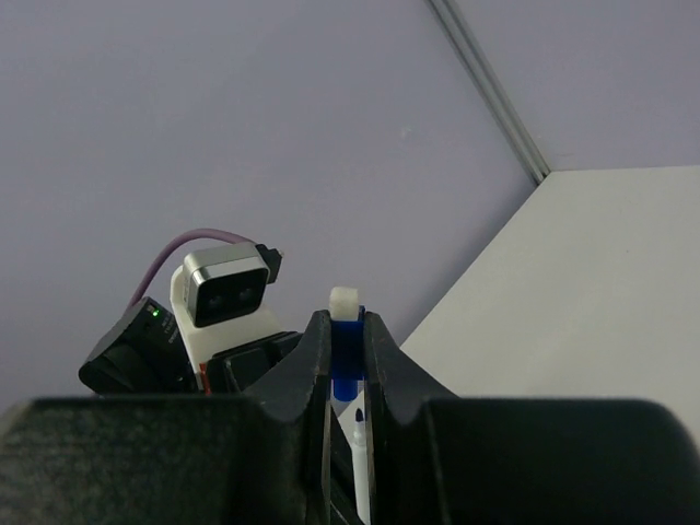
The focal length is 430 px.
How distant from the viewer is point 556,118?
767 mm

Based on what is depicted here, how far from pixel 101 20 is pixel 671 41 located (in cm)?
74.2

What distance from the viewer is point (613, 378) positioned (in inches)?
19.52

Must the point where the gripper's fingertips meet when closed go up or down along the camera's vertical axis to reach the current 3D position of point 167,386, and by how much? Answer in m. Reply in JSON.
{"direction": "down", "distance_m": 0.066}

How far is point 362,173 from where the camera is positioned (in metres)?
0.75

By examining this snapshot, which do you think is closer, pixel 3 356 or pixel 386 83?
pixel 3 356

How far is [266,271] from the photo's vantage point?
0.24 meters

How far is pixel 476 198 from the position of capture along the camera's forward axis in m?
0.86

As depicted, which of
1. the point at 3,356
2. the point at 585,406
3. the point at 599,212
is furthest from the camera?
the point at 599,212

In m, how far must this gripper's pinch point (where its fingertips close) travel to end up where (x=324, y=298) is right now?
0.61

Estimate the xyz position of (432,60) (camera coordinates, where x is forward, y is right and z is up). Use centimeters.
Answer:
(76.5, 14.0, 37.1)

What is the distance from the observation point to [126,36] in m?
0.57

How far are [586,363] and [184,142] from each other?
627 millimetres

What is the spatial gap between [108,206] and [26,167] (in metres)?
0.10

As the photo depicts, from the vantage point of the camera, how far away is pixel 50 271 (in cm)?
58.7

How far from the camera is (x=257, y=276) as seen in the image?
0.24 metres

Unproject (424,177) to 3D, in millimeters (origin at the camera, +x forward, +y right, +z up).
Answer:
(800, 131, 167)

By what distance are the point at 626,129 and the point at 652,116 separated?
0.05 meters

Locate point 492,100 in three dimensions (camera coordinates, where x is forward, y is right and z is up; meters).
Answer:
(0.814, 0.264, 0.319)

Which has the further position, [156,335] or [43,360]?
[43,360]

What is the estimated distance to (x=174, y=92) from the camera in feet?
2.00

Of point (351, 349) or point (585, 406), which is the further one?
point (351, 349)

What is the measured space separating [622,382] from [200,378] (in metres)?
0.47

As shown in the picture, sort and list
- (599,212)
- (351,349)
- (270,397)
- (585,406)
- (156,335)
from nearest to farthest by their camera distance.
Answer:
(585,406), (270,397), (351,349), (156,335), (599,212)

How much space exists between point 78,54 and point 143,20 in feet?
0.32

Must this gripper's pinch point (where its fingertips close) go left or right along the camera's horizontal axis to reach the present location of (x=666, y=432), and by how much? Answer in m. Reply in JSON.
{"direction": "right", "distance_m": 0.026}

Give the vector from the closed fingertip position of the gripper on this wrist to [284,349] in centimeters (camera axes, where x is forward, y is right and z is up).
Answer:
(9.3, -3.8, -2.7)
